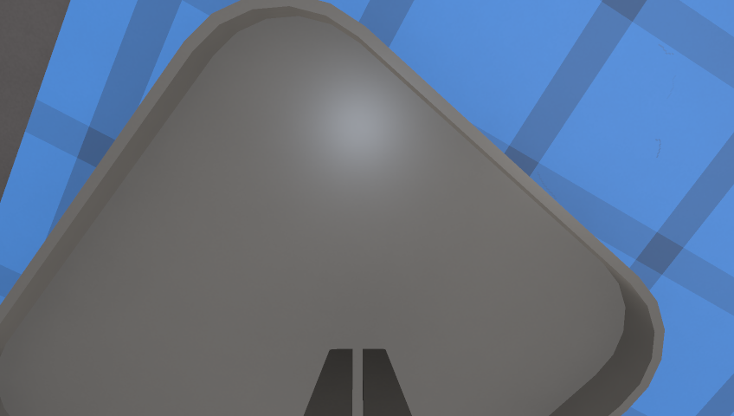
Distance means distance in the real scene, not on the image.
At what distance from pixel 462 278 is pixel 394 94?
0.190 feet

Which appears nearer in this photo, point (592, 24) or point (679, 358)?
point (592, 24)

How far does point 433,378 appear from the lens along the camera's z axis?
5.59 inches

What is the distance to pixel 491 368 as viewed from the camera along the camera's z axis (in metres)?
0.14

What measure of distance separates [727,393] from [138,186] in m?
0.20

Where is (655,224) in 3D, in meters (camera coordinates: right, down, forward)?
(0.086, 0.005, 0.131)

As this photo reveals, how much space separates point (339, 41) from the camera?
11.5 cm

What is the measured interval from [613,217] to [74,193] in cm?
15.9

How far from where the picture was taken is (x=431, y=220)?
128 mm

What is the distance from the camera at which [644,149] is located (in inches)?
4.94

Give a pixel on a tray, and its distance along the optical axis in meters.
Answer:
(316, 249), 0.130 meters

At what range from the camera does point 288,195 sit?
12.6 cm

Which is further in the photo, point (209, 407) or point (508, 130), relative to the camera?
point (209, 407)

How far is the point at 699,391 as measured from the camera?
147 millimetres

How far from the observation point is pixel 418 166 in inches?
4.88

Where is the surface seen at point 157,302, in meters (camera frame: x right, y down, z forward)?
(-0.064, 0.029, 0.135)

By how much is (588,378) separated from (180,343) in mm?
131

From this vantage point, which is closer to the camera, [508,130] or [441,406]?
[508,130]
